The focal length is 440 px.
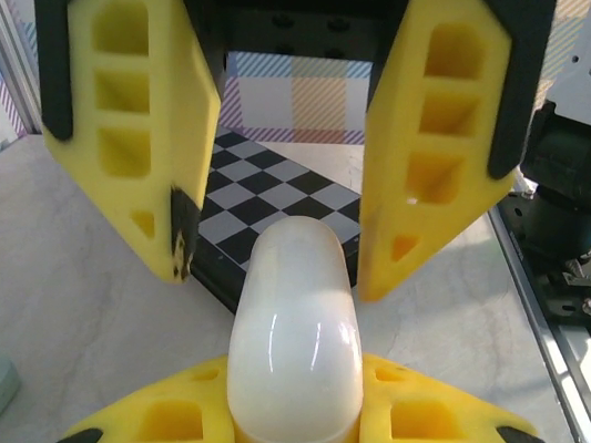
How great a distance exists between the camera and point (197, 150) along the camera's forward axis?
0.354 feet

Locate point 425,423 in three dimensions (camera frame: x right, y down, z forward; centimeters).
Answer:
(2.0, 3.2, 6.9)

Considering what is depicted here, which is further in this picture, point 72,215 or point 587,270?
point 72,215

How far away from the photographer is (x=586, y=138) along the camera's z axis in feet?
1.107

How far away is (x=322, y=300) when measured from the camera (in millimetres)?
70

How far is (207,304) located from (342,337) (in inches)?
13.68

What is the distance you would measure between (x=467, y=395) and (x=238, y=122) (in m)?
0.722

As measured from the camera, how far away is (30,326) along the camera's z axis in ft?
1.249

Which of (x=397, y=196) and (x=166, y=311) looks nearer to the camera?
(x=397, y=196)

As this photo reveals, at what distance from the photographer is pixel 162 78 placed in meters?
0.081

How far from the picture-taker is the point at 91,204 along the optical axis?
1.778 ft

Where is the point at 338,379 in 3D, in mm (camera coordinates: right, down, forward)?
(6, 22, 61)

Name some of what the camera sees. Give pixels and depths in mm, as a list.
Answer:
- glossy white pebble-like charging case (295, 329): 64 mm

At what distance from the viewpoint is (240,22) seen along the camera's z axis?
0.124 metres

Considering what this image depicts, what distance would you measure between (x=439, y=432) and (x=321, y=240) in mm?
39

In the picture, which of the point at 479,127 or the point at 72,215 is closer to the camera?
the point at 479,127

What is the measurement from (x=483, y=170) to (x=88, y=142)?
3.02 inches

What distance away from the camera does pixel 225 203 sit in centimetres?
45.8
